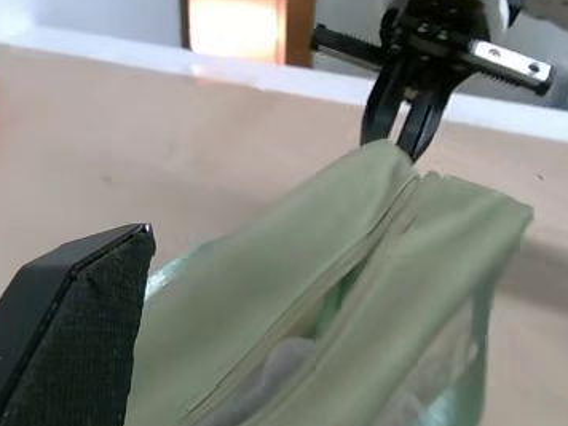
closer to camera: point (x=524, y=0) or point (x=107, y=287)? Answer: point (x=107, y=287)
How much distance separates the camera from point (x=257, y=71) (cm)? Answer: roughly 80.7 centimeters
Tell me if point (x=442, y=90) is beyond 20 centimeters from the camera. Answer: yes
